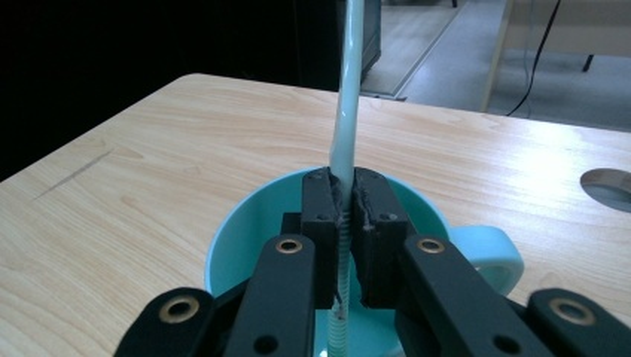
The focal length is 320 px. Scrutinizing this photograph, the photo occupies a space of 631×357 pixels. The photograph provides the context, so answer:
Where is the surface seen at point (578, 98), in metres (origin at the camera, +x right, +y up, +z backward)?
(1.206, 0.363, -1.470)

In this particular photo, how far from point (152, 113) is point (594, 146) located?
1.610 ft

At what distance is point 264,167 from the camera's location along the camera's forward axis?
1.035 ft

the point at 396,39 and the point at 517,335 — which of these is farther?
the point at 396,39

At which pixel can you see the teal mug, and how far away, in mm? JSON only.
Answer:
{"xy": [246, 229], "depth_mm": 139}

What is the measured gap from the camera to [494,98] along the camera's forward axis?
1.535 metres

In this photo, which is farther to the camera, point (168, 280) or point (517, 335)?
point (168, 280)

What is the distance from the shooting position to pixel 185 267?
0.780 feet

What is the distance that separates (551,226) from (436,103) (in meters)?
1.493

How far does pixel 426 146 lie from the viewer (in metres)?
0.309

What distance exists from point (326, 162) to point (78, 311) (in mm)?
222

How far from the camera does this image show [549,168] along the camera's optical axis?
0.268m

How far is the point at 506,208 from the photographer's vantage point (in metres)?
0.242

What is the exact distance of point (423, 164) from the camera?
29.2 centimetres

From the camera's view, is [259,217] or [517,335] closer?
[517,335]

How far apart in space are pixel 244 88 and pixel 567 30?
114.2 centimetres

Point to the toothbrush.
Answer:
(346, 95)

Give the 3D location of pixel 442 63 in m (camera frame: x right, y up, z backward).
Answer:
(0.765, 0.689, -1.929)

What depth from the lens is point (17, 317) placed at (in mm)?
222
